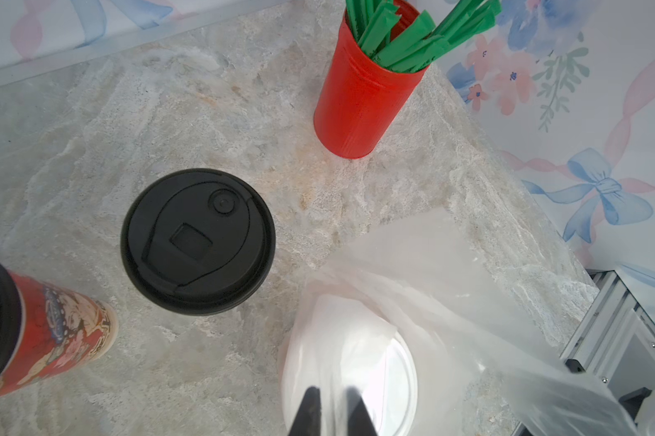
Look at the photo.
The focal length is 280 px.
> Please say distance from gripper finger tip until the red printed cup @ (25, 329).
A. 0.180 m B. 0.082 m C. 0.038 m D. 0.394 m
A
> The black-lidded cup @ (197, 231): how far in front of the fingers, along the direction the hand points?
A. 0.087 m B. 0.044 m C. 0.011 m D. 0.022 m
A
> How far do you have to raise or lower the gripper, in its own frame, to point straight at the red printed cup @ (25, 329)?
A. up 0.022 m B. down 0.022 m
B
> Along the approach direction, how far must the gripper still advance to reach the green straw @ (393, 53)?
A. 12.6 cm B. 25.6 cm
B
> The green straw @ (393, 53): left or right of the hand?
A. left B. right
B
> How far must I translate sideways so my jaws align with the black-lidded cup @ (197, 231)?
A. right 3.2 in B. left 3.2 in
B
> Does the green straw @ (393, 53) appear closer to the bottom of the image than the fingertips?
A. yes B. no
B
